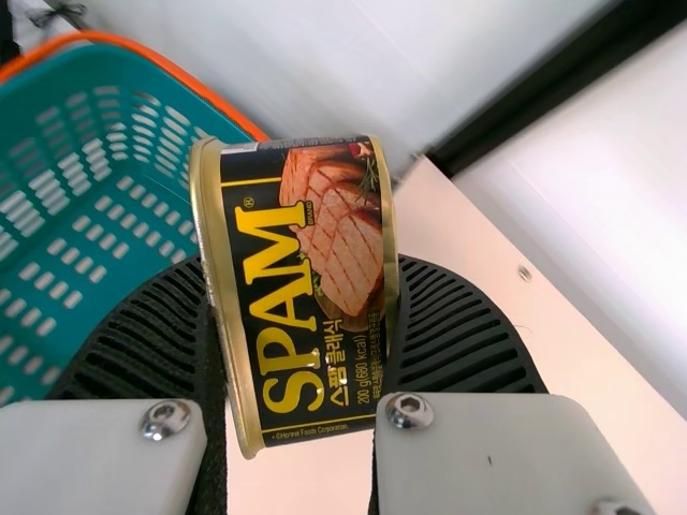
the can located at x=306, y=290 camera distance:
11 cm
depth at the spot at x=90, y=320:
47 cm
the spot at x=422, y=271 → the can located at x=306, y=290 length:
3 cm
the spot at x=56, y=226/the spot at x=422, y=271 farther from lens:
the spot at x=56, y=226
the spot at x=233, y=238 or the spot at x=400, y=97 farther away:
the spot at x=400, y=97
